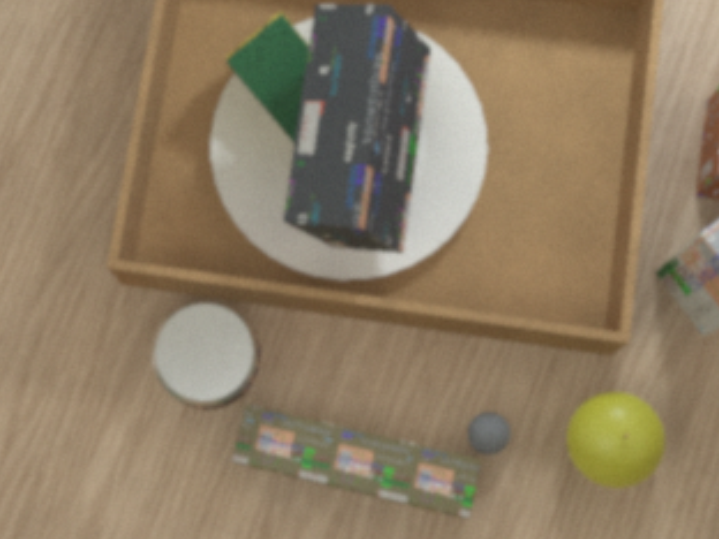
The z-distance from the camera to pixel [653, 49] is 110.1 cm.
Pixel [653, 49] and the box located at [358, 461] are 39.5 cm apart.
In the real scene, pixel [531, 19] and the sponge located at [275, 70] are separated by 23.1 cm, point to point.
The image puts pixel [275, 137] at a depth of 115.5 cm.
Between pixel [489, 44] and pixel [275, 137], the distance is 19.7 cm.
